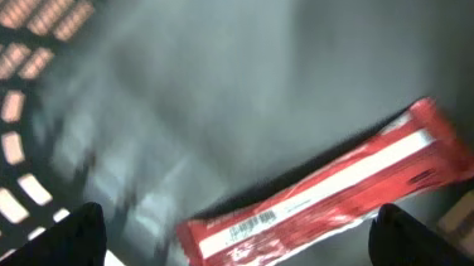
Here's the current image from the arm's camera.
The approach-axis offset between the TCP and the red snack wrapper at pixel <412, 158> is 12 cm.
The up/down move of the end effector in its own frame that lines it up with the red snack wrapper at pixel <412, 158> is 7 cm down.
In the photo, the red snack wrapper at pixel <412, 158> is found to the right of the gripper.
